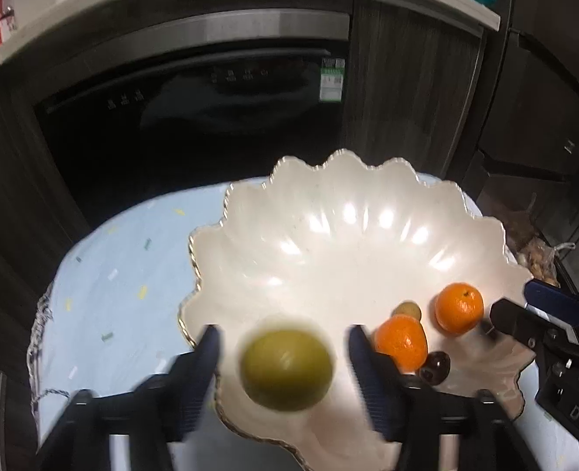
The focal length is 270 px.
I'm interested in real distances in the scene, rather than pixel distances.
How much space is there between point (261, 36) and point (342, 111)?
0.693 ft

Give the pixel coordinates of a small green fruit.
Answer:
(407, 311)

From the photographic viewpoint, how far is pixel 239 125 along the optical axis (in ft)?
1.501

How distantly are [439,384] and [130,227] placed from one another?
0.359m

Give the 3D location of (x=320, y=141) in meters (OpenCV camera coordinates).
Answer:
(0.063, -0.191, 0.517)

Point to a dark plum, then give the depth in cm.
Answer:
(434, 366), 15.8 cm

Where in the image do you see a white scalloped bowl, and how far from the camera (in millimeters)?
[331,244], 262 millimeters

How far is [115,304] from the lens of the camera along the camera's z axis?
0.703 feet

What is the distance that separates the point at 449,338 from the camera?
0.630ft

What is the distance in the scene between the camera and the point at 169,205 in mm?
314

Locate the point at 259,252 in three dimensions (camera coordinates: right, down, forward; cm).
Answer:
(-2.6, 1.5, 23.0)

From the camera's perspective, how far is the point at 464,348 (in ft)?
0.592

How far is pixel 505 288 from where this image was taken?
183mm

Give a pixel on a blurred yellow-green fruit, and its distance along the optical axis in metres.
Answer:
(287, 369), 0.077 metres

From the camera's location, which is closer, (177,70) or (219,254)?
(219,254)

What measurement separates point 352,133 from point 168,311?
18.68 inches

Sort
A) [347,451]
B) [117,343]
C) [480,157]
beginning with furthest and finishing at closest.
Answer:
[480,157] > [117,343] > [347,451]

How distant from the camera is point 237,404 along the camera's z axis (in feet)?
0.391

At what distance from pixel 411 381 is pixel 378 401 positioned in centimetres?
1.3

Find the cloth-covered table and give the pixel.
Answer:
[121, 279]

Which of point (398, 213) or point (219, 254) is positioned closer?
point (219, 254)

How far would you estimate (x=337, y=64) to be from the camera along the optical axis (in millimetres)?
399
